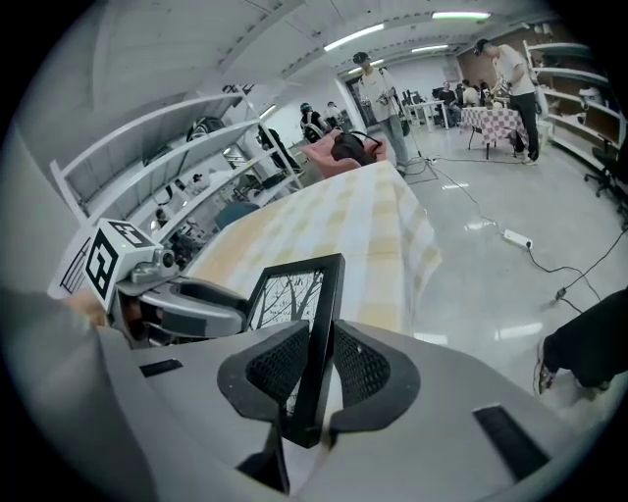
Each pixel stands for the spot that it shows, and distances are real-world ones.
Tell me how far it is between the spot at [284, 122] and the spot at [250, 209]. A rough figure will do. About 4.47 metres, straight-line.
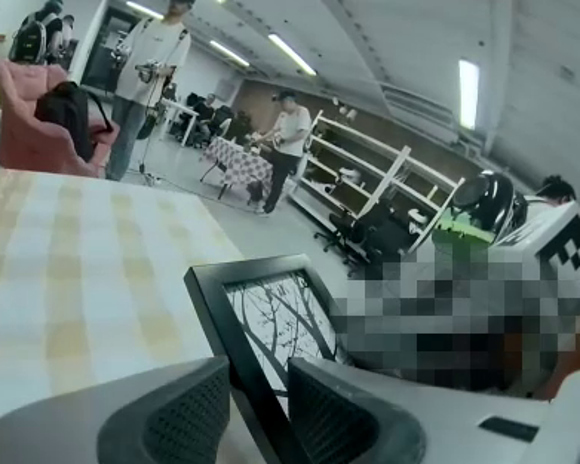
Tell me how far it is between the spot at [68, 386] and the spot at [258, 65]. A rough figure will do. About 6.51 metres, straight-line.
